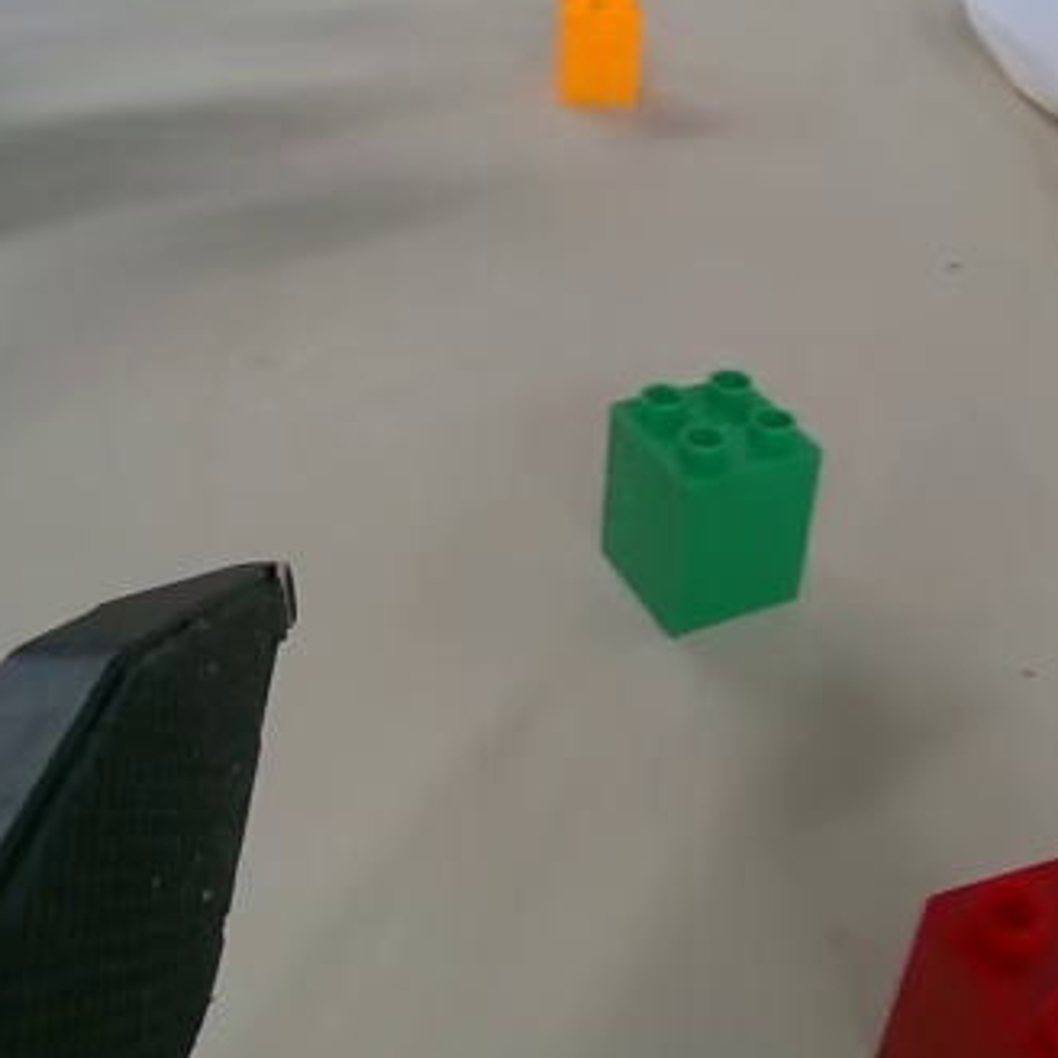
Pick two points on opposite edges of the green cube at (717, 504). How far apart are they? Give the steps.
Real size: about 4.1 cm
Edge pixels: (608, 497), (811, 511)
Apparent size = sqrt((811 - 608)^2 + (511 - 497)^2) = 203 px
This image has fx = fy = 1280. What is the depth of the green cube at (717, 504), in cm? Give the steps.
Distance from the camera = focal length * real size / apparent size = 1280 * 4.1 / 203 = 25.9 cm
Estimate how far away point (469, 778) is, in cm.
22.1
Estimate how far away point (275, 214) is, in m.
0.40
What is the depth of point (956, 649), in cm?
25.9
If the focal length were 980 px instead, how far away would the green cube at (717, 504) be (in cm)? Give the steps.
Distance from the camera = focal length * real size / apparent size = 980 * 4.1 / 203 = 19.8 cm
